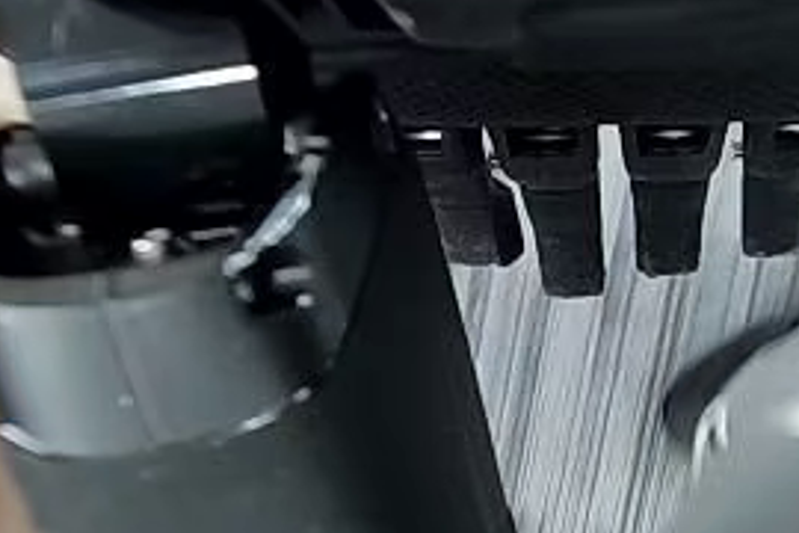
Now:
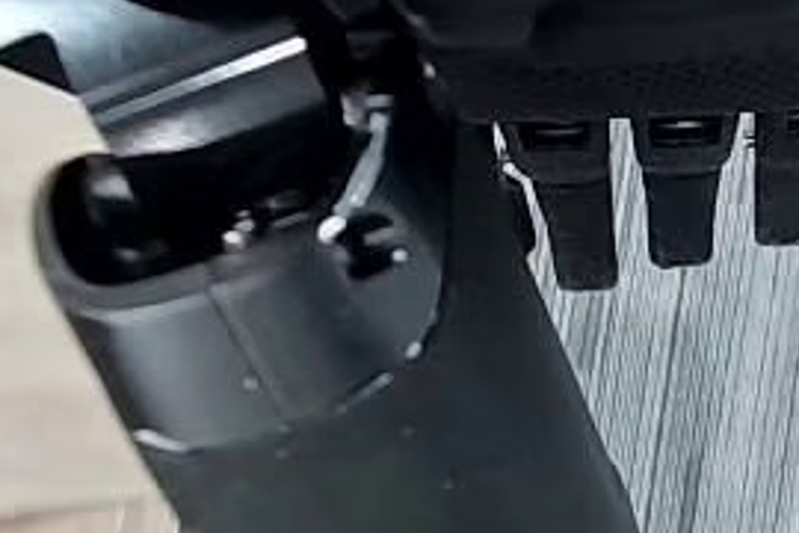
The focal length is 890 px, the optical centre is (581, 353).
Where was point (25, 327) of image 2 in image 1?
out of view
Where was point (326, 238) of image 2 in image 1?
moved
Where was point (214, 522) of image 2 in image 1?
on the gripper
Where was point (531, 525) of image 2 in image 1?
on the gripper
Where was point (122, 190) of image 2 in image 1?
on the gripper
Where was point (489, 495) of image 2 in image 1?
on the gripper
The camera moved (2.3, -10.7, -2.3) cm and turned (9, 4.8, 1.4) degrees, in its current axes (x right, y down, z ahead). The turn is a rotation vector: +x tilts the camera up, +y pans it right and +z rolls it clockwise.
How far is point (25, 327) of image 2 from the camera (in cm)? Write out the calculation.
Same point in image 1: out of view, so can't triangulate
Depth by eye ≈ 48.1 cm
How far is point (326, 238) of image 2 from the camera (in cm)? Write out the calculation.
Same point in image 1: it moved, so can't triangulate
Depth by eye ≈ 6.6 cm
